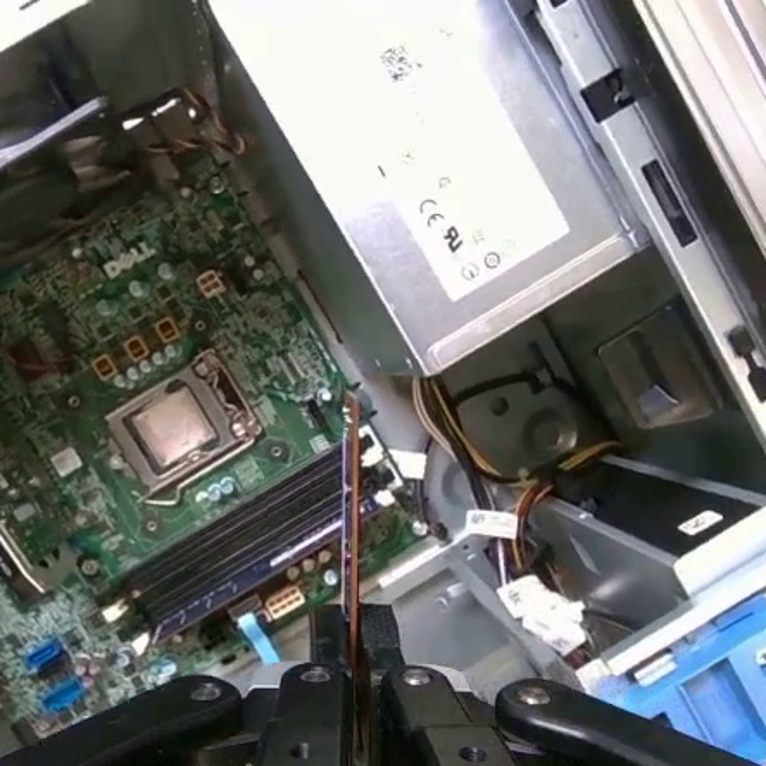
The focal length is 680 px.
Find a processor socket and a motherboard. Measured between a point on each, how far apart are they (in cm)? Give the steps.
Processor socket: at (188, 423), depth ≈ 34.5 cm
Motherboard: at (90, 444), depth ≈ 34.9 cm
Offset across the image ≈ 5.2 cm
Depth offset = 34.9 − 34.5 = 0.4 cm
Straight-line distance = √(offset across the image² + depth offset²) = √(5.2² + 0.4²) = 5.2 cm
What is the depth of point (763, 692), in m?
0.211
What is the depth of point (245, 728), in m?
0.111
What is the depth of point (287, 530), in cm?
35.1
